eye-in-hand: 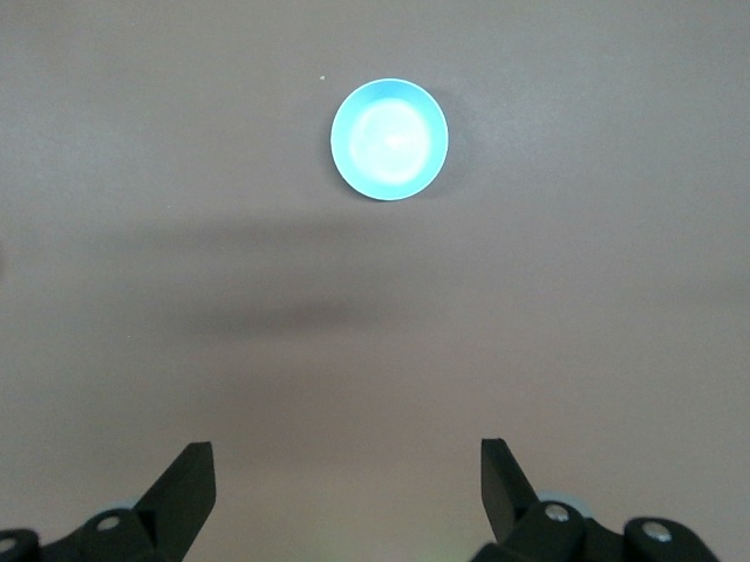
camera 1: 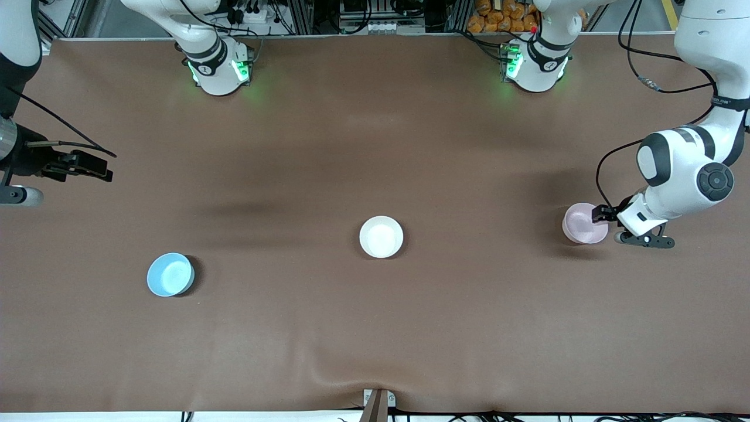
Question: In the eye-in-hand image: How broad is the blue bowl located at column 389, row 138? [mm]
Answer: Just about 126mm.

